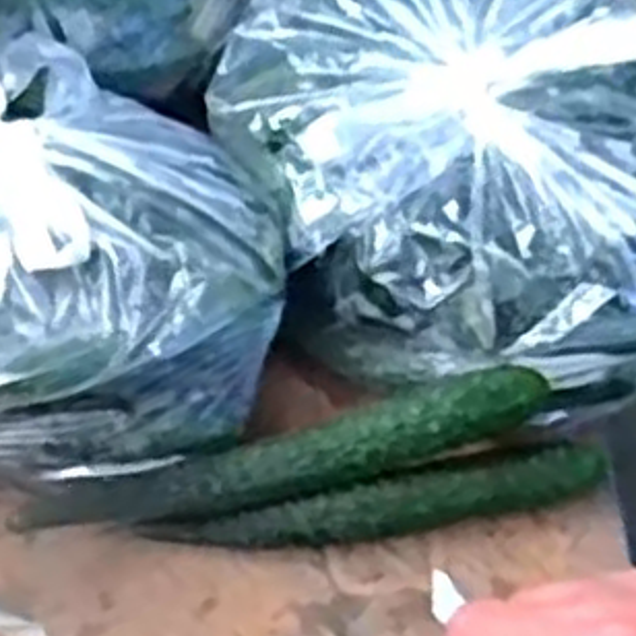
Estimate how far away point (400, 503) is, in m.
0.756
